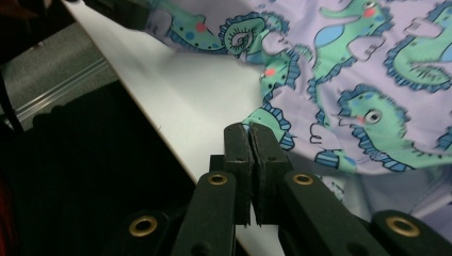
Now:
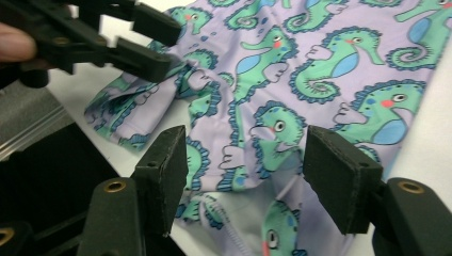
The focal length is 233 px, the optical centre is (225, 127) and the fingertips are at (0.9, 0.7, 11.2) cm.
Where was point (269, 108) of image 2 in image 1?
[359, 93]
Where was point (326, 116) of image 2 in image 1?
[438, 110]
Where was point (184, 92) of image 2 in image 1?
[254, 55]
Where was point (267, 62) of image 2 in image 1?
[353, 34]
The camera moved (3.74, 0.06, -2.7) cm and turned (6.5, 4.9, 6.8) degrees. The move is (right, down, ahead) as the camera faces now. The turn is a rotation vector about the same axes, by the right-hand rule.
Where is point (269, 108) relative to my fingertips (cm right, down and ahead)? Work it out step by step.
Same point in image 1: (359, 93)
Lens distortion: small
Corrected for the turn = (359, 93) rotated by (-6.5, -4.9, -6.8) degrees = (329, 107)
Parallax in x = 329 - 269 = 60 px
Pixels from centre = 329 - 225 = 104 px
Depth = (focal length * move right - pixels from centre * move ahead) / parallax = (233 * 3.74 - 104 * (-2.7)) / 60 = (871.42 - (-280.8)) / 60 = 1152.22 / 60 = 19.2 cm
Right of the camera = (x - centre x) * depth / focal length = (269 - 225) * 19.2 / 233 = 3.6 cm
Down from the camera = (y - centre y) * depth / focal length = (108 - 127) * 19.2 / 233 = -1.6 cm
Offset = (right, down, depth) - fingertips = (3.6, -1.6, 19.2) - (0.9, 0.7, 11.2) = (2.7, -2.3, 8.0) cm
Between the fingers? no
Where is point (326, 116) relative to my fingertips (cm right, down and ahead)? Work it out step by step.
Same point in image 1: (438, 110)
Lens distortion: small
Corrected for the turn = (438, 110) rotated by (-6.5, -4.9, -6.8) degrees = (401, 115)
Parallax in x = 401 - 326 = 75 px
Pixels from centre = 401 - 225 = 176 px
Depth = (focal length * move right - pixels from centre * move ahead) / parallax = (233 * 3.74 - 176 * (-2.7)) / 75 = (871.42 - (-475.2)) / 75 = 1346.62 / 75 = 18.0 cm
Right of the camera = (x - centre x) * depth / focal length = (326 - 225) * 18.0 / 233 = 7.8 cm
Down from the camera = (y - centre y) * depth / focal length = (116 - 127) * 18.0 / 233 = -0.8 cm
Offset = (right, down, depth) - fingertips = (7.8, -0.8, 18.0) - (0.9, 0.7, 11.2) = (6.9, -1.5, 6.8) cm
Between the fingers? no
